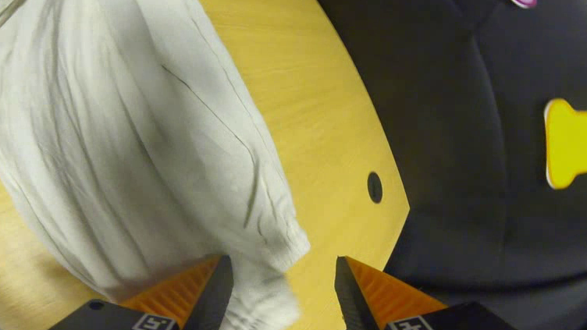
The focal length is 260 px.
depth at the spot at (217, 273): 119 mm
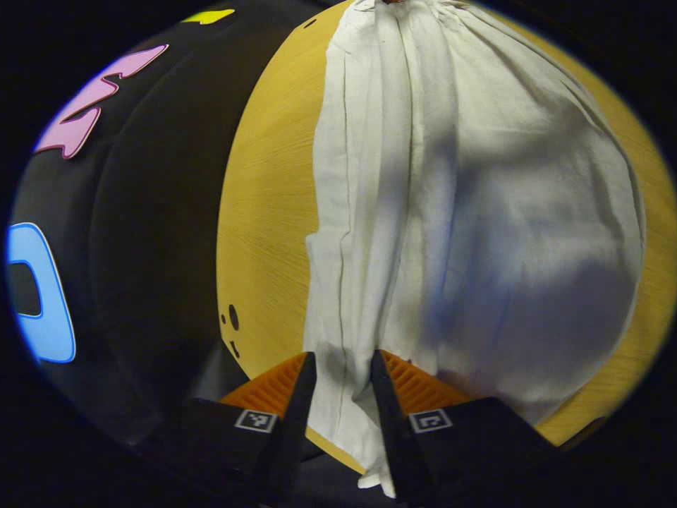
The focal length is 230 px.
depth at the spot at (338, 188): 151 mm
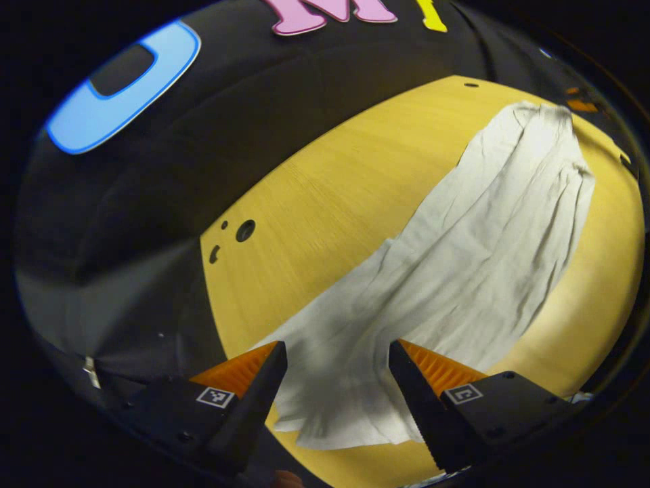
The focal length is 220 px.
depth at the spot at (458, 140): 291 mm
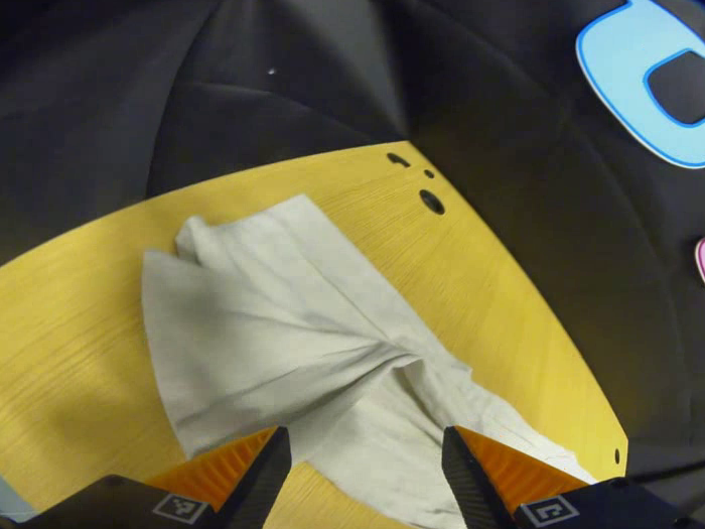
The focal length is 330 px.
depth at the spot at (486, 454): 93 mm
